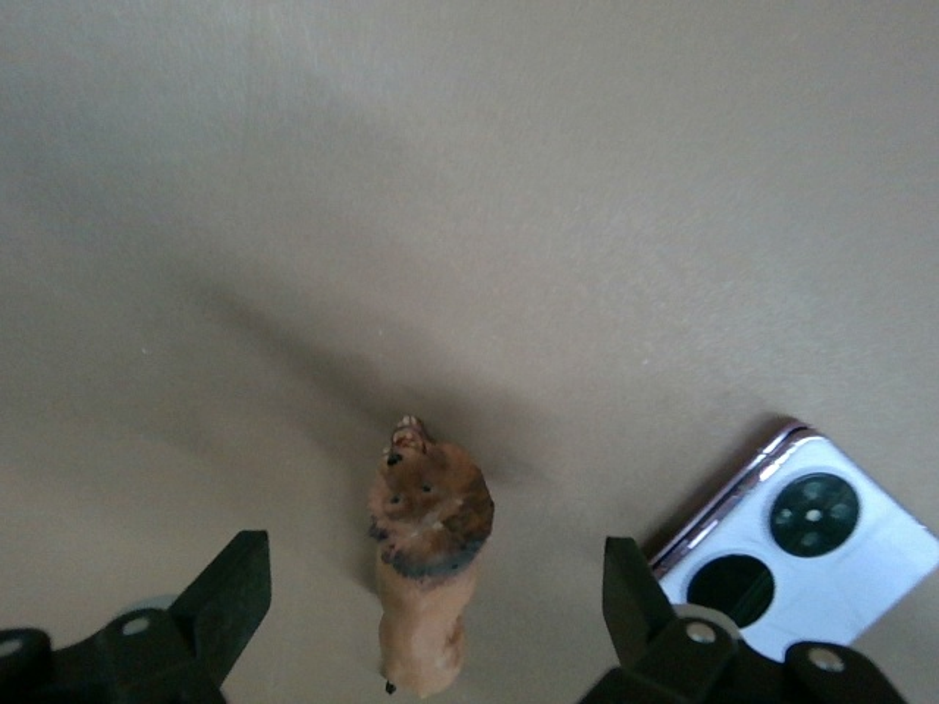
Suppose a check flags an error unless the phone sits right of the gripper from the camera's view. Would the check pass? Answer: yes
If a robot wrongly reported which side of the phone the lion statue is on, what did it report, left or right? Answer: right
